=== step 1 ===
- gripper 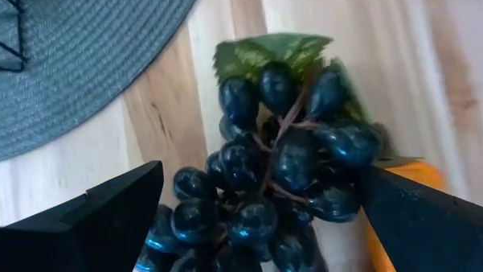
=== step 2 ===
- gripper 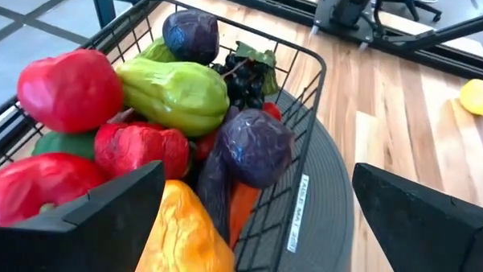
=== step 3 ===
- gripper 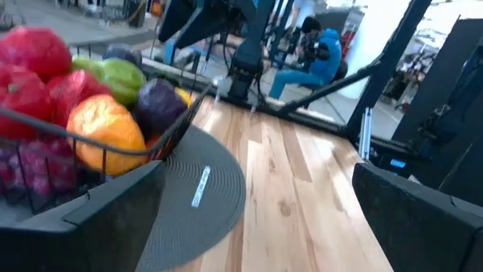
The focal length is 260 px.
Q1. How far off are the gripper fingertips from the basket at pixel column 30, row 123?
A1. 190 mm

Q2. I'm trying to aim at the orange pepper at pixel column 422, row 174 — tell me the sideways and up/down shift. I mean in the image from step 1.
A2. right: 64 mm, then up: 2 mm

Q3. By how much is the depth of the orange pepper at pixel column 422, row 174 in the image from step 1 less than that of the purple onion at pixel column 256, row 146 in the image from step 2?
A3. 90 mm

